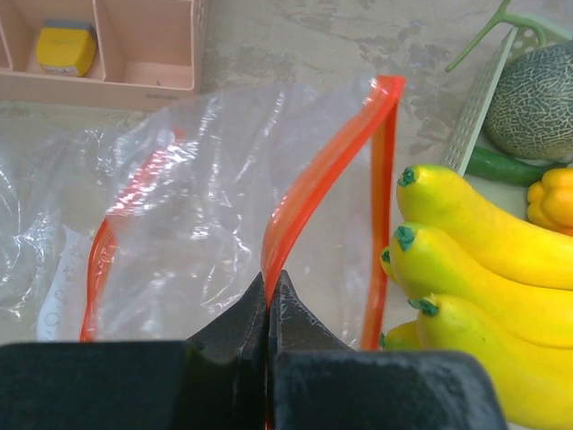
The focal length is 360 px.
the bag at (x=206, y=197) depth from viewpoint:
0.352 meters.
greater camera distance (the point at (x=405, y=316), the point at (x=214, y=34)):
The point at (x=214, y=34).
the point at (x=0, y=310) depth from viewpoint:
0.298 meters.
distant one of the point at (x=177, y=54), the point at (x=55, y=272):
The point at (x=177, y=54).
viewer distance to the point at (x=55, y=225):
0.327 meters.
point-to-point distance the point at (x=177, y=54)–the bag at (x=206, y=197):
0.161 meters.
